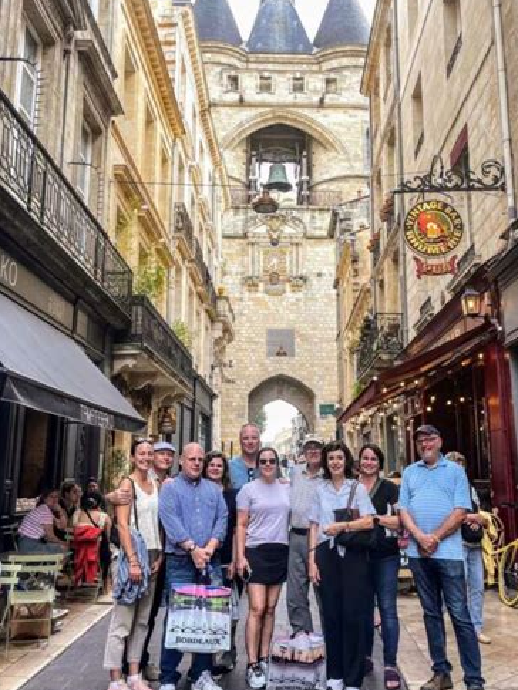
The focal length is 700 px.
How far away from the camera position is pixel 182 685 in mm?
4950

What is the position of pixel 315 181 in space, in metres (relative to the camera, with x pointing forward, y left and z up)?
(43.97, -3.53, 10.30)

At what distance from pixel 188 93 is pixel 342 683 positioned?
22442mm

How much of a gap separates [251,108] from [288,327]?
14.4 meters

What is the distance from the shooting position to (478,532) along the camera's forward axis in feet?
17.4

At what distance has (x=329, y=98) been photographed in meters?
43.9

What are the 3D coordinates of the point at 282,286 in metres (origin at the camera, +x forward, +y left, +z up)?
(41.49, -1.38, 3.46)

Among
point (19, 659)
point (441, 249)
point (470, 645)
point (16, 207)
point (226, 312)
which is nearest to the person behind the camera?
point (470, 645)

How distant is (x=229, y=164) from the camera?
145ft

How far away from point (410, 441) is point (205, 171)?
17181 millimetres

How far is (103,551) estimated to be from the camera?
351 inches

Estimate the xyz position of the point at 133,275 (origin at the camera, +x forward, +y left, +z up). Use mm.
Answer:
(13076, 2342, 1300)

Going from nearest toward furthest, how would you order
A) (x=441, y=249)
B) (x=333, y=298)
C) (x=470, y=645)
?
1. (x=470, y=645)
2. (x=441, y=249)
3. (x=333, y=298)

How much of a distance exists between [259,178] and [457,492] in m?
42.7

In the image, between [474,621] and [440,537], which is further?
[474,621]

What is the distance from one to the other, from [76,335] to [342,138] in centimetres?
3617

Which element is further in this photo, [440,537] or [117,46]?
[117,46]

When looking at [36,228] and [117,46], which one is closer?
[36,228]

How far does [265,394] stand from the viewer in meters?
43.0

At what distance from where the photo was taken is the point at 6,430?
8.15 meters

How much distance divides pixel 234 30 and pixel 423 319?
4441 centimetres

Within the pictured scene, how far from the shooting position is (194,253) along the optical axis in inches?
939

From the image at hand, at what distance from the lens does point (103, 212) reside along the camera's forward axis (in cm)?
1289
